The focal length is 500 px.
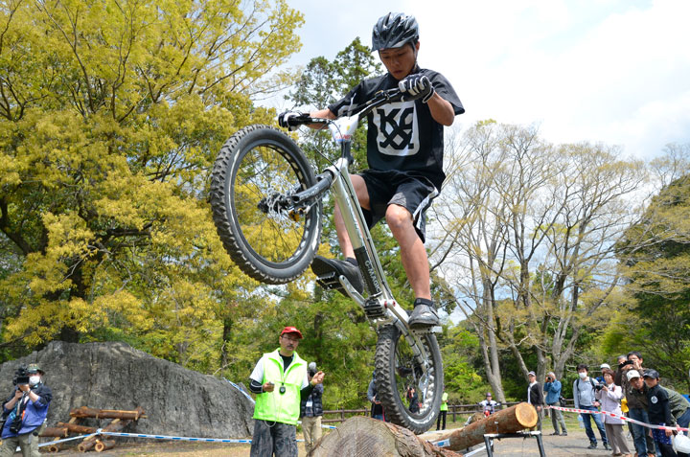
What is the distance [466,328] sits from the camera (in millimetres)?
39594

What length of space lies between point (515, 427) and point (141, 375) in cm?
1107

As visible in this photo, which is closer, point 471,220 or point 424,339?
point 424,339

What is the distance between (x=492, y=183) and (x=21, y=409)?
20.8 metres

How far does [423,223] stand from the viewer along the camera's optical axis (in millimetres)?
3475

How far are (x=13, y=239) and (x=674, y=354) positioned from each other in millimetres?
29939

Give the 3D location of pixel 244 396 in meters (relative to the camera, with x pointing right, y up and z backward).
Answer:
(-3.09, -5.17, -15.50)

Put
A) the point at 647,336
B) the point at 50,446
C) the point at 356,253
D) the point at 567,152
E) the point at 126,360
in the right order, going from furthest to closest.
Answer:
1. the point at 647,336
2. the point at 567,152
3. the point at 126,360
4. the point at 50,446
5. the point at 356,253

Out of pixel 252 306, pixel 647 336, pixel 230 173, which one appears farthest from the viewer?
pixel 647 336

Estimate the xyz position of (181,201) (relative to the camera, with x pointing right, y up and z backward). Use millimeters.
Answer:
(-3963, 651, -12195)

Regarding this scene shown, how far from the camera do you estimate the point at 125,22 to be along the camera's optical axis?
12156 mm

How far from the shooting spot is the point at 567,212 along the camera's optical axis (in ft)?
77.5

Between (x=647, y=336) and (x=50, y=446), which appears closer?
(x=50, y=446)

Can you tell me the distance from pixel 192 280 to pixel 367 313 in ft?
38.5

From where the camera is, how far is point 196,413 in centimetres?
1390

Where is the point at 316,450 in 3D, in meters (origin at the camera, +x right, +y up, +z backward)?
(-0.20, -1.58, -3.58)

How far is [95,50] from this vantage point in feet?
40.9

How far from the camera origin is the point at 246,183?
4164mm

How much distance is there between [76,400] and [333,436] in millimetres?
12078

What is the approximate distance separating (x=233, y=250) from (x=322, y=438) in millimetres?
1920

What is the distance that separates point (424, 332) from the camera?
140 inches

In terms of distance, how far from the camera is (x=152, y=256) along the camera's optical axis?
47.8ft

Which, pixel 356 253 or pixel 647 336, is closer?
pixel 356 253
